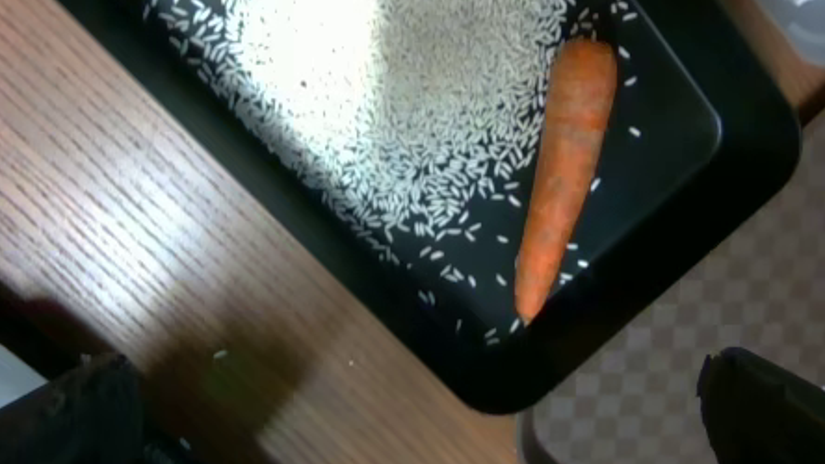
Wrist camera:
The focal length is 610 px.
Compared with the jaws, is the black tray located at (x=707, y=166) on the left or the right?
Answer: Right.
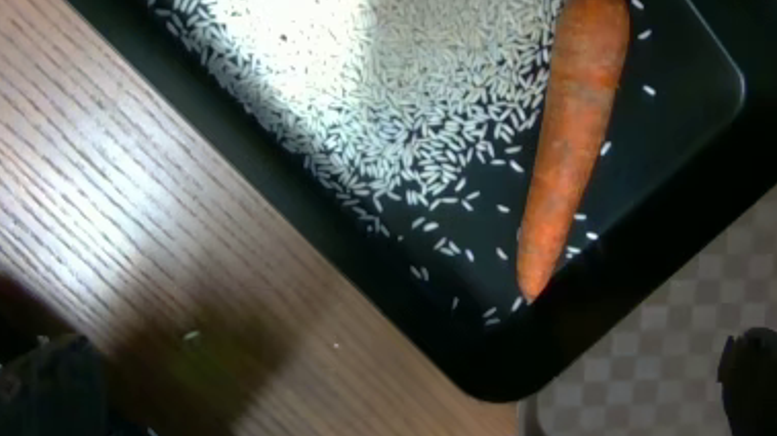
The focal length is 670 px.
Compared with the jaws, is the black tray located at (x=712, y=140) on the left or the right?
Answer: Right.
